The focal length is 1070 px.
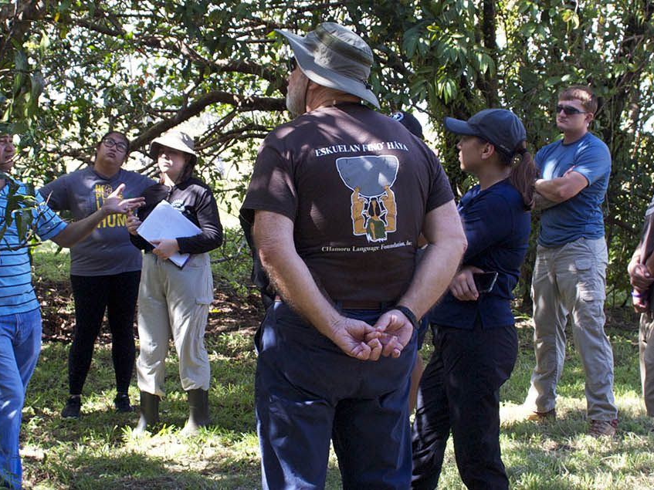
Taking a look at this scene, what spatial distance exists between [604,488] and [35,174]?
416cm

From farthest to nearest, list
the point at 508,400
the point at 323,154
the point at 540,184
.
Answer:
the point at 508,400, the point at 540,184, the point at 323,154

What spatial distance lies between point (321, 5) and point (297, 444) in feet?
16.8

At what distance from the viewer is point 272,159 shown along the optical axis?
293 cm

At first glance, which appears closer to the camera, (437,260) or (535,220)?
(437,260)

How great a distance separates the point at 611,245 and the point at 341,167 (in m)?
6.92

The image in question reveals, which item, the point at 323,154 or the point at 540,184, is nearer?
the point at 323,154

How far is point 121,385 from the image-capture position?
6.19 meters

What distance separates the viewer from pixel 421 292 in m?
3.06

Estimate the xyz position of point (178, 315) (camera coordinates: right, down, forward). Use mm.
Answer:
(-806, 383, 5755)

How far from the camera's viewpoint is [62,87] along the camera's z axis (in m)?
7.37

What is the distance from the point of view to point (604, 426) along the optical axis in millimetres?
5868

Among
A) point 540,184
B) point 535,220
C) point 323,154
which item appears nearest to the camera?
point 323,154

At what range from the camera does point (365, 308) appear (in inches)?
120

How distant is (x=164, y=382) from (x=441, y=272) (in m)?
3.91

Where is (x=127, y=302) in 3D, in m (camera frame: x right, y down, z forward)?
(-1.16, 0.33, 6.09)

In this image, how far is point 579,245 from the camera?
19.0ft

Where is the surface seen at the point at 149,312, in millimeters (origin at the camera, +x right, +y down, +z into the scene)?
(-982, 376, 5838)

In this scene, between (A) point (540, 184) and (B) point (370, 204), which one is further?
(A) point (540, 184)

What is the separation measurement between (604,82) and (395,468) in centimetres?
525

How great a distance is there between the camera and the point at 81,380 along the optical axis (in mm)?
6100

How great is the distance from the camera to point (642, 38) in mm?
7580

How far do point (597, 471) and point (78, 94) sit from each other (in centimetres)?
459
